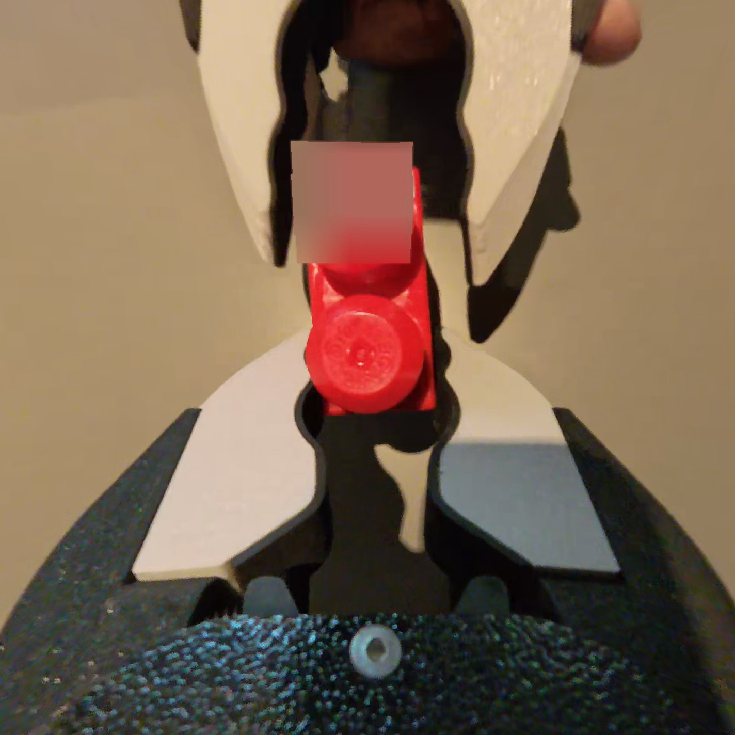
1. how far the red block at column 367, row 357 from pixel column 59, row 128
About 8.7 inches
2. how far pixel column 384, row 581 from pixel column 450, row 239
About 5.5 inches
3. how far pixel column 402, row 332 from pixel column 491, row 409
About 1.1 inches
4. how far pixel column 463, row 471 from pixel column 484, row 385
About 1.2 inches
